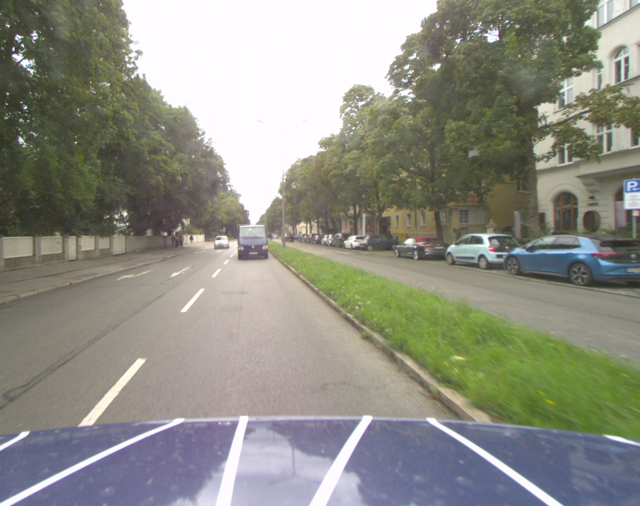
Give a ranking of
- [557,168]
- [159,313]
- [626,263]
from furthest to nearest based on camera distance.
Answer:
[557,168] → [626,263] → [159,313]

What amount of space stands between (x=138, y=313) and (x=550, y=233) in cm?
2751

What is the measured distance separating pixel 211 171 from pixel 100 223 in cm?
1378

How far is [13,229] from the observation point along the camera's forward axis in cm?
1364

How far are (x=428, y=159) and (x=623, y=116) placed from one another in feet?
47.3

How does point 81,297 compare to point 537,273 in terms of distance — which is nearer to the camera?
point 81,297

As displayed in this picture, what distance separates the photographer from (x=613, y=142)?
22.7 m

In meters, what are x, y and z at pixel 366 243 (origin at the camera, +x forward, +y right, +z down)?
(34.39, 3.73, -0.91)

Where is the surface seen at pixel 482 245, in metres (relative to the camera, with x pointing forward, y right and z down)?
(17.71, 6.73, -0.37)

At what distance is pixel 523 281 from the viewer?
48.8ft

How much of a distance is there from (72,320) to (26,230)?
39.7 ft

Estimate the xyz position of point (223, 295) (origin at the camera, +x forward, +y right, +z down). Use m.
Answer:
(9.75, -2.72, 1.16)

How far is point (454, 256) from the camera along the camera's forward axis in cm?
1948

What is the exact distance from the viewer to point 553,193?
89.3 ft

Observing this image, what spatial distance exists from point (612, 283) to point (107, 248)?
26.1 metres

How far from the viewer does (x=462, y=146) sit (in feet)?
60.3

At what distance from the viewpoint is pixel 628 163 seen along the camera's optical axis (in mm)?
21983

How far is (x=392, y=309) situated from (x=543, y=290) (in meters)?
8.12

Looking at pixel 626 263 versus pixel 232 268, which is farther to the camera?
pixel 232 268

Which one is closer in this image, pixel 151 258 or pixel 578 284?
pixel 578 284

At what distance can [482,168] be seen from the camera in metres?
20.6

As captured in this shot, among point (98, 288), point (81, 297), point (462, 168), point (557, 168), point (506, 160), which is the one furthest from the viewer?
point (557, 168)

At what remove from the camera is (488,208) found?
39.2 m
